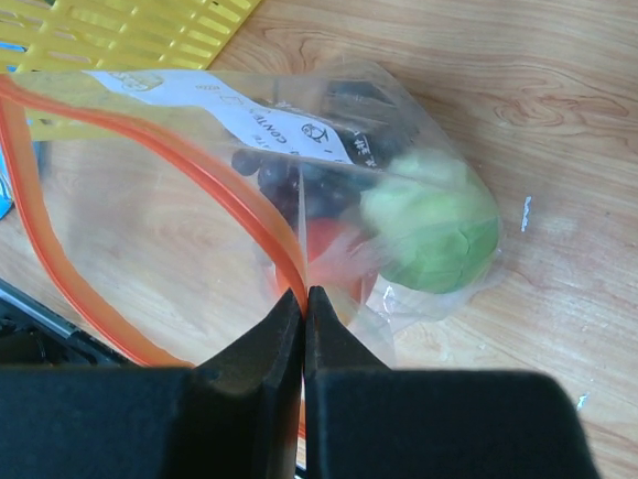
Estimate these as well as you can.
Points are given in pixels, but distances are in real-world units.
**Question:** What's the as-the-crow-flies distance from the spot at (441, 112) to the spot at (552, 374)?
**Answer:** 8.3 in

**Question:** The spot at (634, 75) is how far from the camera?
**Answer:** 10.6 in

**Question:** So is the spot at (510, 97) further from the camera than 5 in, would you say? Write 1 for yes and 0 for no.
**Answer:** 1

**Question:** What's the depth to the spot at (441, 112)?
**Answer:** 12.7 in

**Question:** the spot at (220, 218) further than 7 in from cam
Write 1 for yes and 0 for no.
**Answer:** 1

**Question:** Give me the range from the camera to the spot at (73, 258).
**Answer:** 20.0 in

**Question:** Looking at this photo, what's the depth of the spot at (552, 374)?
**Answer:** 12.2 in

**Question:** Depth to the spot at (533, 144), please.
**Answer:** 11.7 in

